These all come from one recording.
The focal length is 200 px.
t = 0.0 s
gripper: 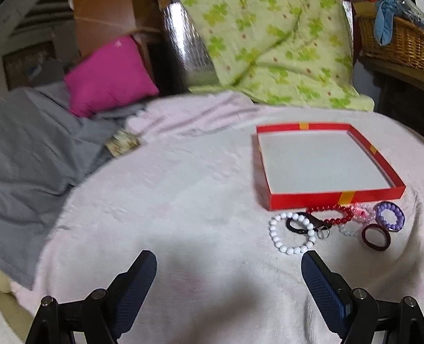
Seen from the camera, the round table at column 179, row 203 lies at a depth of 35.0 cm.
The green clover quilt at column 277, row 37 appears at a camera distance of 78.1 cm.
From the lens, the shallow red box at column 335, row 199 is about 26.6 cm away.
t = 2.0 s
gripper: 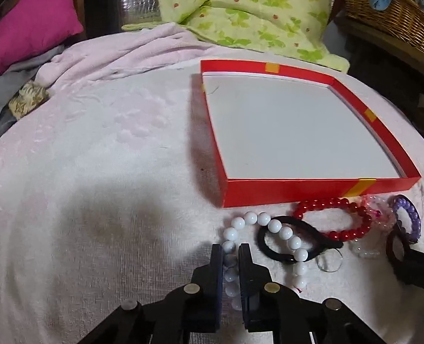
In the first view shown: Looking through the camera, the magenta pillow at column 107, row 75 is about 68.5 cm away.
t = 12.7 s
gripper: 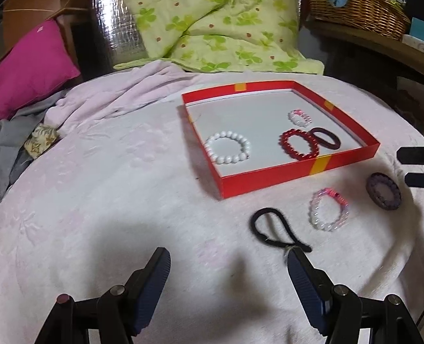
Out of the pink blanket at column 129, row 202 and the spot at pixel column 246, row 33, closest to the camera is the pink blanket at column 129, row 202.
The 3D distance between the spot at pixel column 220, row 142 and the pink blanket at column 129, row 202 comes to 14.8 cm.
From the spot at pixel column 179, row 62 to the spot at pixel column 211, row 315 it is 71.6 cm.
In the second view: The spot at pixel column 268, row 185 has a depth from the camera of 13.5 cm.
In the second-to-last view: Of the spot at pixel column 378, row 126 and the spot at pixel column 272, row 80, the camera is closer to the spot at pixel column 378, row 126.
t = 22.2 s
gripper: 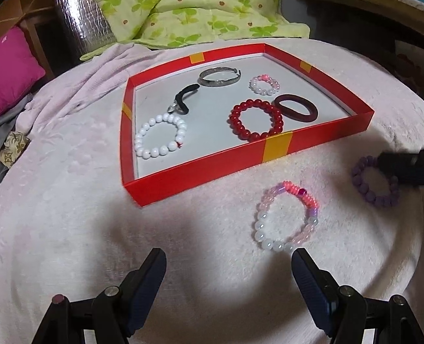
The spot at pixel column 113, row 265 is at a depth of 13.4 cm.
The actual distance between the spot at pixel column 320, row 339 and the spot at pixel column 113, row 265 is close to 16.3 cm.
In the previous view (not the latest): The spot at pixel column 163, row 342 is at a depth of 11.4 cm.
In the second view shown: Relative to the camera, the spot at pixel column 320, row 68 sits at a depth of 50.6 cm.
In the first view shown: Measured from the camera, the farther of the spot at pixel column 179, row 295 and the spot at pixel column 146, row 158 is the spot at pixel column 146, row 158.
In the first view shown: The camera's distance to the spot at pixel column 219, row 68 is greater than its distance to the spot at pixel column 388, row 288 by 76.3 cm.
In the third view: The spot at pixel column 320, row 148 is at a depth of 26.2 cm.
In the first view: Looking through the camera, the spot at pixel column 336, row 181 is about 31.3 cm away.
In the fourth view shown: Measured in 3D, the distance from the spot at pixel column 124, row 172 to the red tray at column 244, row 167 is 10.1 cm.
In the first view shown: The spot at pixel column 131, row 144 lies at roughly 63.7 cm from the camera.
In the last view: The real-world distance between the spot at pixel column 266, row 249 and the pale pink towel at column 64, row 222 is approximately 20.2 cm.
